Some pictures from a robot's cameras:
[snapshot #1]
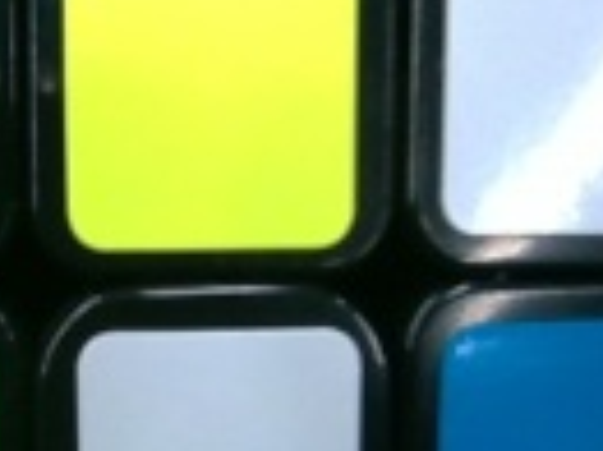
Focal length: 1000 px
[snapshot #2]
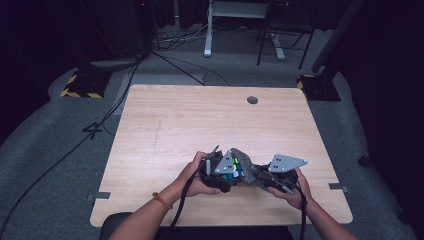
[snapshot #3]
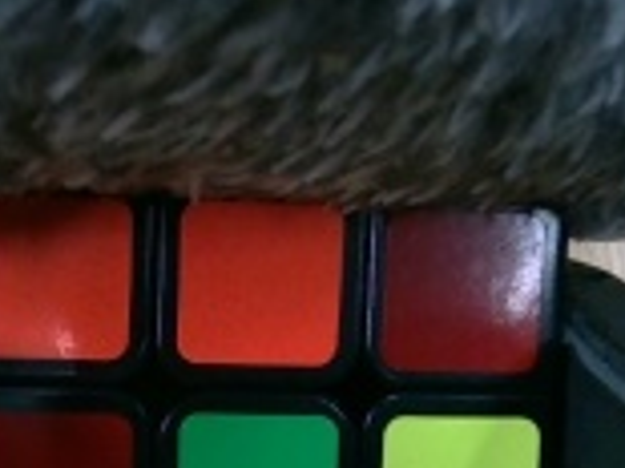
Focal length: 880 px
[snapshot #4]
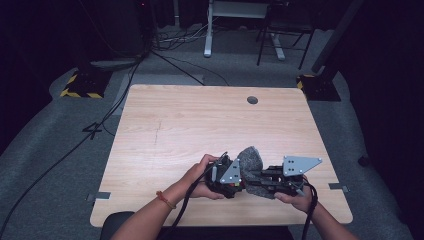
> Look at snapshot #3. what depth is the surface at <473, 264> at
8.6 cm
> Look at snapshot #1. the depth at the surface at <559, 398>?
7.1 cm
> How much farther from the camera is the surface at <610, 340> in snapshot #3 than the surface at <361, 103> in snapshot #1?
2.0 cm
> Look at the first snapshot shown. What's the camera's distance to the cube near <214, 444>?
6.8 cm
